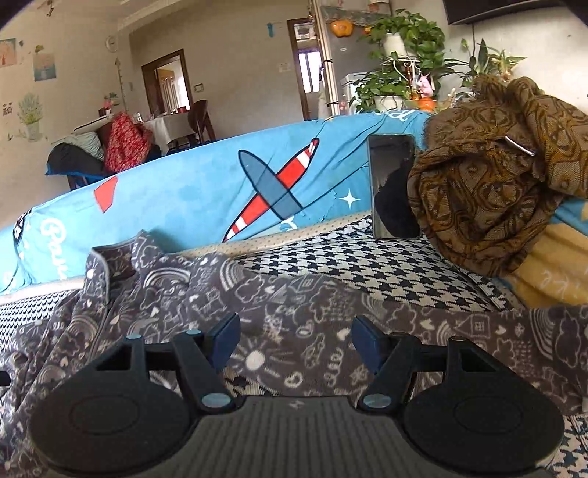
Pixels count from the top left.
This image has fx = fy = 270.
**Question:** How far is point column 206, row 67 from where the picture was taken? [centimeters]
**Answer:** The z-distance from the camera to point column 206, row 67 is 332.7 cm.

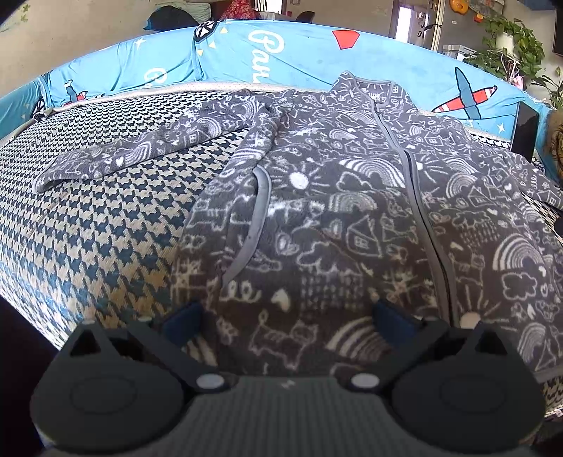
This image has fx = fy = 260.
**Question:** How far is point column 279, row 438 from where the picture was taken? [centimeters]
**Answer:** The z-distance from the camera to point column 279, row 438 is 4.2 cm.

